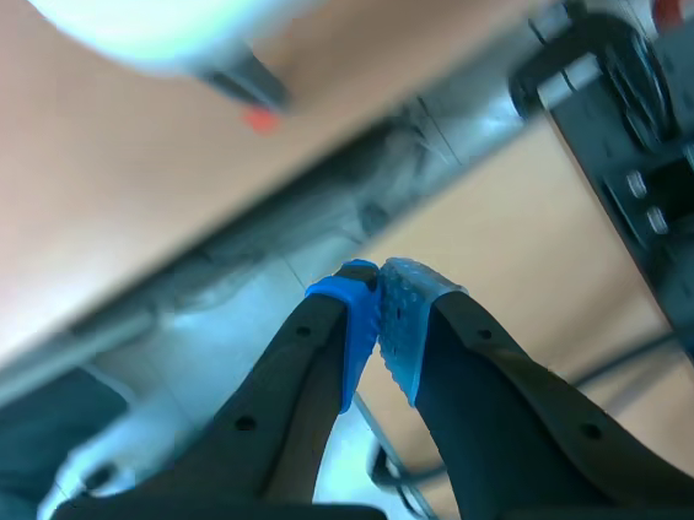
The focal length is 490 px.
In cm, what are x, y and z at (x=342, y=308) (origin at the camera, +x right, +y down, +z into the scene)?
(-0.1, 1.0, 10.4)

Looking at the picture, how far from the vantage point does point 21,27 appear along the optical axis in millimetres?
407

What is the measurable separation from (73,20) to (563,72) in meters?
0.328

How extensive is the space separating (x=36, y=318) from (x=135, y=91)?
23.4cm

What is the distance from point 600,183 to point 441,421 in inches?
12.55

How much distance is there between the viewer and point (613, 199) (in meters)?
0.357

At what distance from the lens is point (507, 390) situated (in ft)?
0.255

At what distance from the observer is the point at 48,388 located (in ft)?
3.346

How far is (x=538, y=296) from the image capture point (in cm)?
38.0

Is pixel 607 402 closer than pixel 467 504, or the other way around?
pixel 467 504

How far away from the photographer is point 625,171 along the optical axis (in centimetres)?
35.3

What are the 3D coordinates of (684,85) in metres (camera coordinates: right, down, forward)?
(0.236, -0.122, 0.340)

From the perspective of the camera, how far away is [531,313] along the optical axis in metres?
0.382

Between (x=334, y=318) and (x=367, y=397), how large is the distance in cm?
32.4

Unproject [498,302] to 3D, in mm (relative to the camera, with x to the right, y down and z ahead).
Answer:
(119, 34, 384)

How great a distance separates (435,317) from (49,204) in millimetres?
438

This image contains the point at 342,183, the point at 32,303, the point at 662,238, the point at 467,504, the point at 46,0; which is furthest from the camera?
the point at 342,183

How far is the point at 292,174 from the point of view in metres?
0.408

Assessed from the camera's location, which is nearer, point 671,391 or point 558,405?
point 558,405

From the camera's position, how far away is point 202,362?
121.9 cm

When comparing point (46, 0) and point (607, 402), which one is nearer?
point (46, 0)

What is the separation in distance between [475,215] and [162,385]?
3.606ft

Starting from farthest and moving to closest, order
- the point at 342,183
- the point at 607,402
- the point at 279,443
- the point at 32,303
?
the point at 342,183
the point at 32,303
the point at 607,402
the point at 279,443
